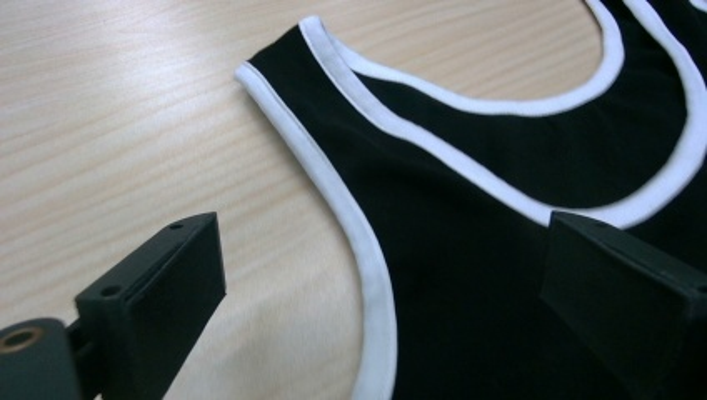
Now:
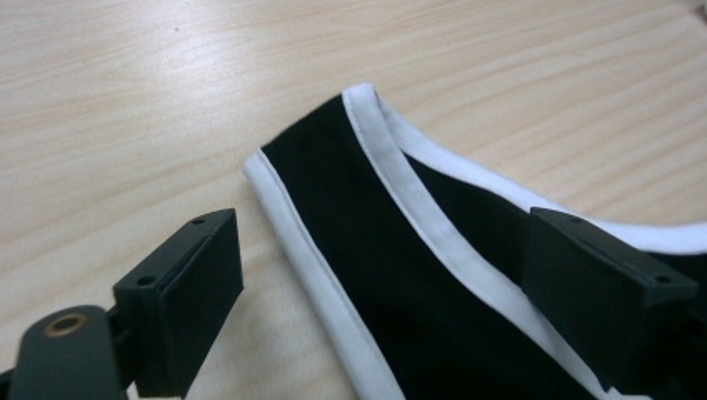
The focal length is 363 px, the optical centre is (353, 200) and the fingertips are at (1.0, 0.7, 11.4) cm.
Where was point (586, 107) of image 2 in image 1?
[475, 37]
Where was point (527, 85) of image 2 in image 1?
[434, 25]
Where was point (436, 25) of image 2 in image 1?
out of view
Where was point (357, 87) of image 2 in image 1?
[308, 19]
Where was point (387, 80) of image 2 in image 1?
[332, 26]
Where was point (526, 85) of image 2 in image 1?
[433, 25]
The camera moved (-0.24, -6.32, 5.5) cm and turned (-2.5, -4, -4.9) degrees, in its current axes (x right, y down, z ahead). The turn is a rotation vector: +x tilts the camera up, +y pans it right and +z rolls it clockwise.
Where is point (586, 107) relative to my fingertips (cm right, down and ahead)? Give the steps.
Match in image 1: (475, 37)
Lens distortion: small
Corrected for the turn = (475, 37) rotated by (2.5, 4, 4.9) degrees = (522, 25)
Parallax in y = 25 - 107 = -82 px
Pixels from centre = 25 - 200 = -175 px
Depth = (focal length * move down - pixels from centre * move ahead) / parallax = (363 * (-6.32) - (-175) * 5.5) / (-82) = (-2294.16 - (-962.5)) / (-82) = -1331.66 / (-82) = 16.2 cm
Right of the camera = (x - centre x) * depth / focal length = (586 - 353) * 16.2 / 363 = 10.4 cm
Down from the camera = (y - centre y) * depth / focal length = (107 - 200) * 16.2 / 363 = -4.2 cm
Offset = (right, down, depth) - fingertips = (10.4, -4.2, 16.2) - (1.0, 0.7, 11.4) = (9.4, -4.9, 4.8) cm
Between the fingers? no
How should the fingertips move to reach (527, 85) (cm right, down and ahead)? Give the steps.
Match in image 1: (434, 25)
Lens distortion: small
Corrected for the turn = (434, 25) rotated by (2.5, 4, 4.9) degrees = (479, 10)
Parallax in y = 10 - 85 = -75 px
Pixels from centre = 10 - 200 = -190 px
Depth = (focal length * move down - pixels from centre * move ahead) / parallax = (363 * (-6.32) - (-190) * 5.5) / (-75) = (-2294.16 - (-1045)) / (-75) = -1249.16 / (-75) = 16.7 cm
Right of the camera = (x - centre x) * depth / focal length = (527 - 353) * 16.7 / 363 = 8.0 cm
Down from the camera = (y - centre y) * depth / focal length = (85 - 200) * 16.7 / 363 = -5.3 cm
Offset = (right, down, depth) - fingertips = (8.0, -5.3, 16.7) - (1.0, 0.7, 11.4) = (7.0, -6.0, 5.3) cm
Between the fingers? no
